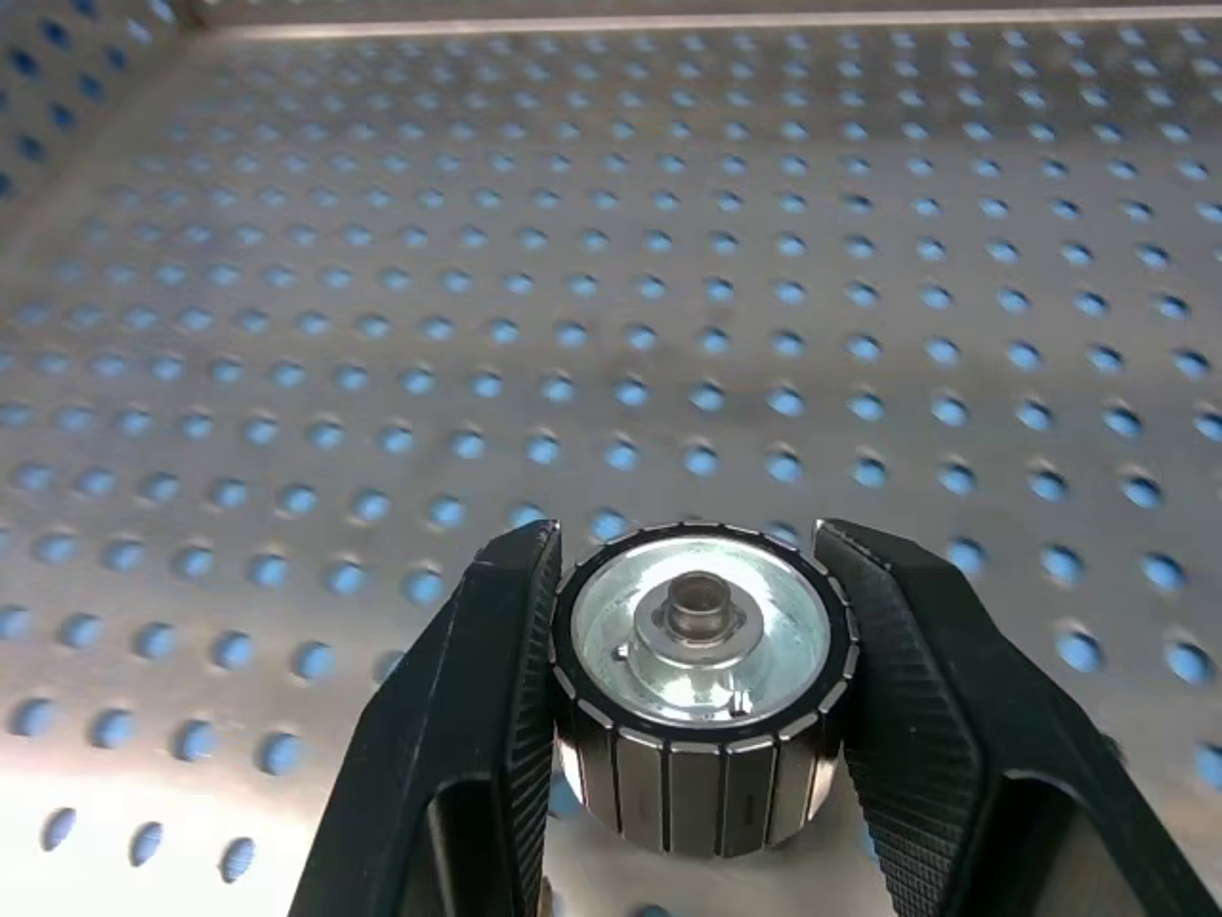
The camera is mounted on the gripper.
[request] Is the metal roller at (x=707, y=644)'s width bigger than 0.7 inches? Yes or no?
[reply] Yes
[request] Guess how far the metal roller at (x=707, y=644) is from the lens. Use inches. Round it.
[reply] 3 inches
